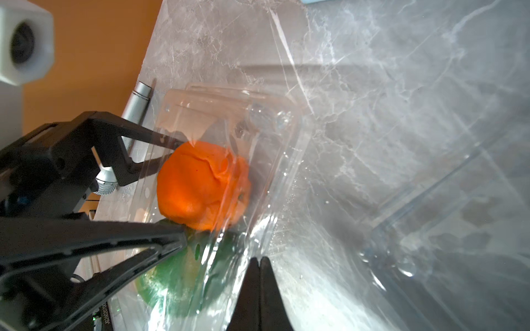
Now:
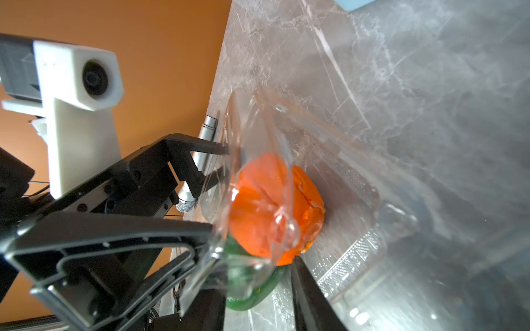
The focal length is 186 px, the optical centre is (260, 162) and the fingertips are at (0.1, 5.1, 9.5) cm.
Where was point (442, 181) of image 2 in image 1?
[361, 159]
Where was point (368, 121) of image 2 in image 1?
[312, 107]
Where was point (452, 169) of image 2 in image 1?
[369, 150]
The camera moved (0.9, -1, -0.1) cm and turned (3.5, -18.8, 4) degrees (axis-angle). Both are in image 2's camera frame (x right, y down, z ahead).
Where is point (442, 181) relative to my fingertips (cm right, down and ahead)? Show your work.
Same point in image 1: (361, 159)
Lens distortion: small
Without the rotation = (361, 159) rotated by (-3.5, 18.8, -4) degrees = (461, 160)
Disparity in y = 160 − 181 = -21 px
Pixels from centre = 160 − 162 = -2 px
Depth = (focal length × move down − pixels from centre × move ahead) / disparity = (186 × (-1) − (-2) × (-0.1)) / (-21) = (-186 − 0.2) / (-21) = -186.2 / (-21) = 8.9 cm
Right of the camera = (x − centre x) × depth / focal length = (442 − 260) × 8.9 / 186 = 8.7 cm
Down from the camera = (y − centre y) × depth / focal length = (181 − 162) × 8.9 / 186 = 0.9 cm
From the fingertips = (right, down, depth) − fingertips = (8.7, 0.9, 8.9) − (0.1, 5.1, 9.5) = (8.6, -4.2, -0.6) cm
Would the fingertips close on that exact spot? no
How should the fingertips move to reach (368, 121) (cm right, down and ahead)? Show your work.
Same point in image 1: (312, 107)
Lens distortion: small, but non-square pixels can throw off triangulation
Depth by eye ≈ 13.1 cm
Right of the camera ≈ 7.7 cm
Down from the camera ≈ -2.7 cm
From the fingertips = (right, down, depth) − fingertips = (7.7, -2.7, 13.1) − (0.1, 5.1, 9.5) = (7.6, -7.8, 3.6) cm
Would the fingertips close on that exact spot? no
